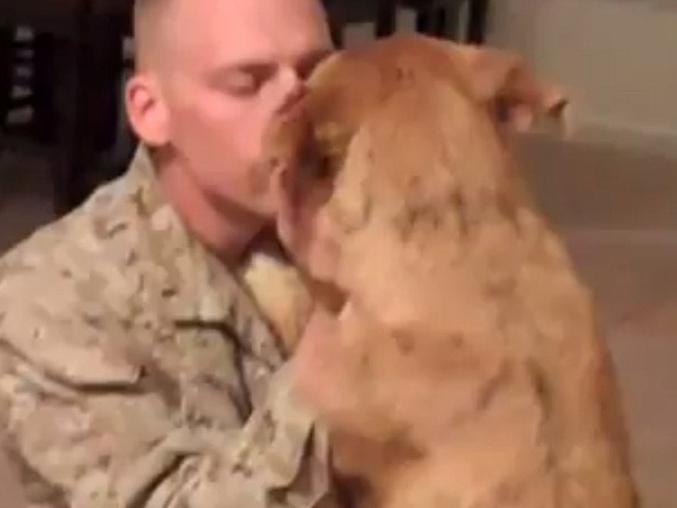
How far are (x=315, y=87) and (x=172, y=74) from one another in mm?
222

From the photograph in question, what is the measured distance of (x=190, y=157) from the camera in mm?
1457

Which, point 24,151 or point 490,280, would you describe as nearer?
point 490,280

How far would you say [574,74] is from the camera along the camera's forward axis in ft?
18.0

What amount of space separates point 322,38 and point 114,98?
9.33 feet

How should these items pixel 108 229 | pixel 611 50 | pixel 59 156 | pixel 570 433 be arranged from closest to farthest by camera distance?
pixel 570 433, pixel 108 229, pixel 59 156, pixel 611 50

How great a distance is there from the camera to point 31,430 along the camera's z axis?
4.64 feet

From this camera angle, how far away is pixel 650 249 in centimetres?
408

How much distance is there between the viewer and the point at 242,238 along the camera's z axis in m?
1.50

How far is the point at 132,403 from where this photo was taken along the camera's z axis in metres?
1.39

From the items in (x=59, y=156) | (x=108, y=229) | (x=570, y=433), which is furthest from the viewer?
(x=59, y=156)

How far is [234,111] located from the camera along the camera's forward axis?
1398 millimetres

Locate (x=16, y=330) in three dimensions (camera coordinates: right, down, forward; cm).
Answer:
(-26, 6, 142)

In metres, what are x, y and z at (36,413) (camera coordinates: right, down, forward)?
(-0.24, 0.13, 1.41)

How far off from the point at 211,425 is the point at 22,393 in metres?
0.15

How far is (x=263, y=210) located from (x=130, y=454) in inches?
8.6

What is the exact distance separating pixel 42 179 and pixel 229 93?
9.67 ft

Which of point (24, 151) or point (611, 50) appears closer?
point (24, 151)

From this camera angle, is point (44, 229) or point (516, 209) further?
point (44, 229)

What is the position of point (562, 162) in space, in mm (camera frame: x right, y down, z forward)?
(614, -250, 4900)

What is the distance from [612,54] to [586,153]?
47 cm

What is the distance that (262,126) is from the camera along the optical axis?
1381mm

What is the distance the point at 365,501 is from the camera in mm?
1312
